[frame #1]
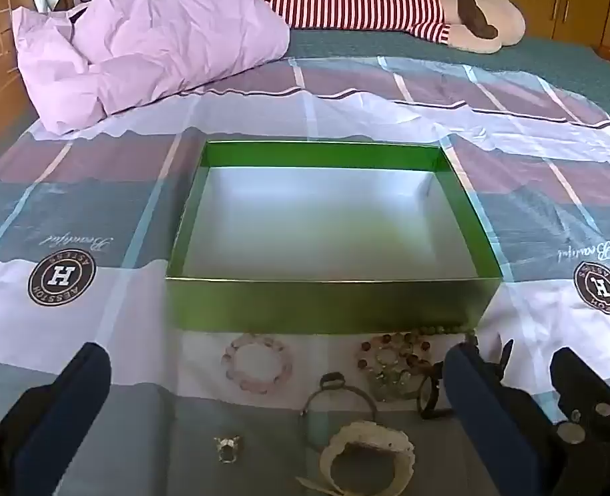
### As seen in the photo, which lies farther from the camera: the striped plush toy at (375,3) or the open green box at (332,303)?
The more distant is the striped plush toy.

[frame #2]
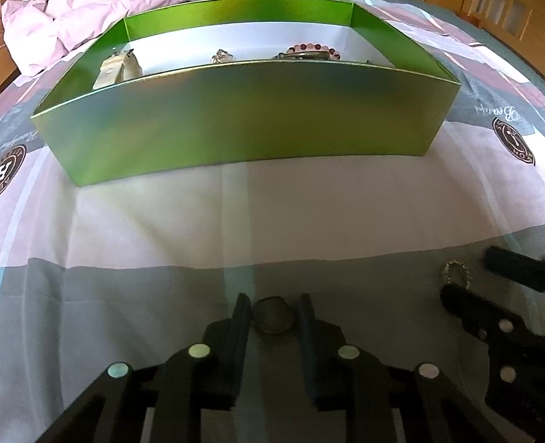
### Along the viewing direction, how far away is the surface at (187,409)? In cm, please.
I'd say 5.1cm.

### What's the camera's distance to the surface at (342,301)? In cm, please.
About 12.7cm.

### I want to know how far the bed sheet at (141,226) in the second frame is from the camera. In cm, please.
Close to 14.5cm.

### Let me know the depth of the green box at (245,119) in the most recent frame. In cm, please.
I'd say 14.2cm.

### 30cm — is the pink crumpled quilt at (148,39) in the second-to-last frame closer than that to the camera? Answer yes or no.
no

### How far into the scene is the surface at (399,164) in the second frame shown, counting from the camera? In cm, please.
The depth is 17.8cm.

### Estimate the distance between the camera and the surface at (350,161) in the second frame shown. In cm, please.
About 17.6cm from the camera.

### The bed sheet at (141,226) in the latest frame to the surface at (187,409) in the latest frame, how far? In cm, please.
11.8cm

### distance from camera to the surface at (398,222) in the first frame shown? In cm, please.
Estimated at 46.2cm.

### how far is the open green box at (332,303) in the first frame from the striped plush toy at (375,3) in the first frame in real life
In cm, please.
Somewhere around 101.2cm.

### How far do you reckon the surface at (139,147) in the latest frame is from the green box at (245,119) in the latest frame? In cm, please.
I get 6.7cm.

